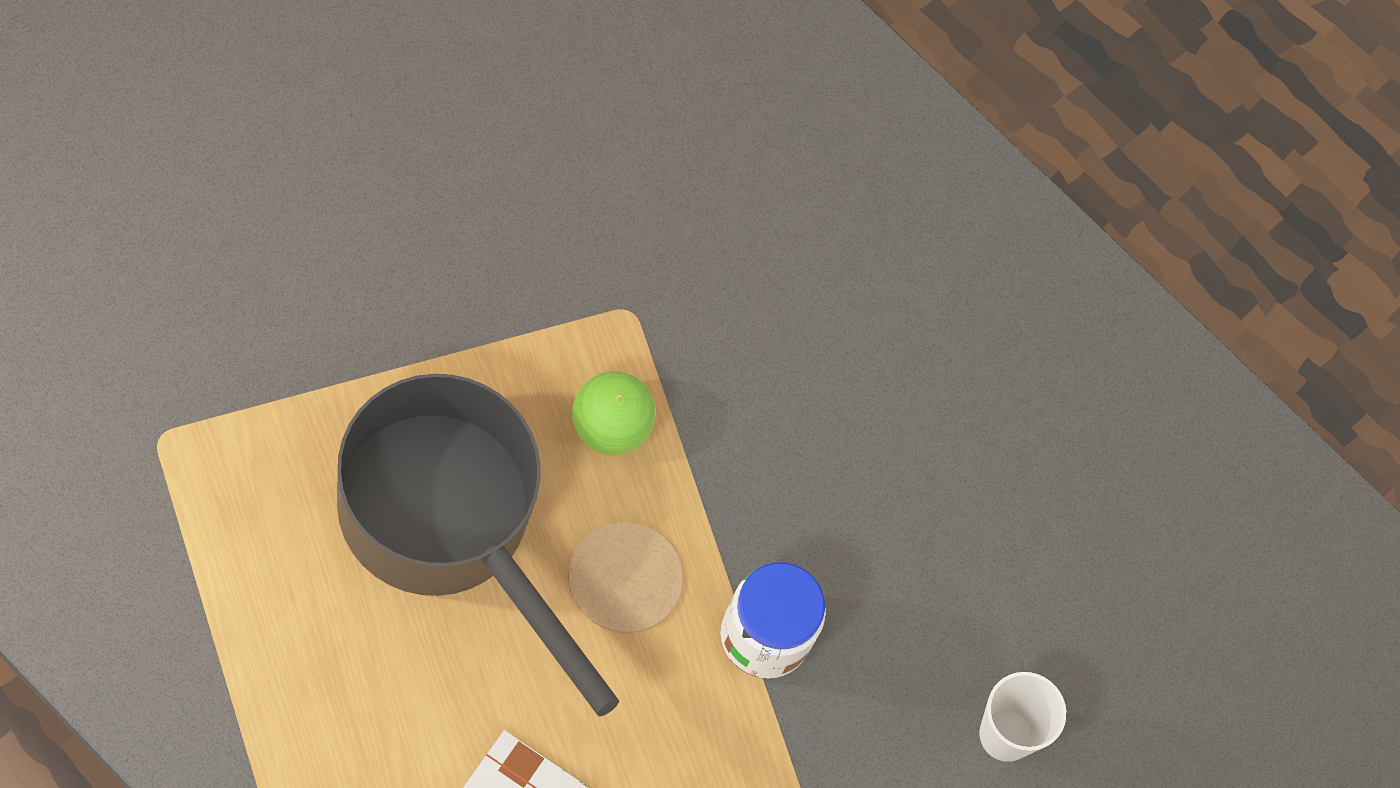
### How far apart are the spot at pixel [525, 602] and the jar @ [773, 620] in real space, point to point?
Roughly 0.7 feet

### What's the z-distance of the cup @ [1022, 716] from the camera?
Roughly 9.8 feet

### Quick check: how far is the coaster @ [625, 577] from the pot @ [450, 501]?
Roughly 0.5 feet

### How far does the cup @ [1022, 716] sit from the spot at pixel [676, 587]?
Roughly 1.0 feet

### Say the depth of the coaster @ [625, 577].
Roughly 9.8 feet

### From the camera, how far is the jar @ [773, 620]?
Roughly 9.5 feet

